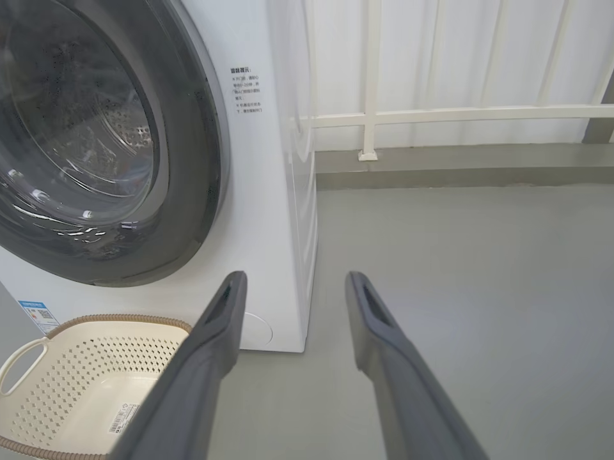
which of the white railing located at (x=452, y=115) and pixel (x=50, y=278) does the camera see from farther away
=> Probably the white railing located at (x=452, y=115).
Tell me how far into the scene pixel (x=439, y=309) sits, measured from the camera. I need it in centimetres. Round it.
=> 67 centimetres or so.
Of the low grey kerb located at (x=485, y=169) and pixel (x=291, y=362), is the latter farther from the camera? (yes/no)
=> No
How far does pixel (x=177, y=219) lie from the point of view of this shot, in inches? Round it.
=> Roughly 15 inches.
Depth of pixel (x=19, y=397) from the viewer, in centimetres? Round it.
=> 43 centimetres, roughly.
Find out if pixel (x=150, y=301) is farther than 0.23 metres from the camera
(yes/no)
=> Yes
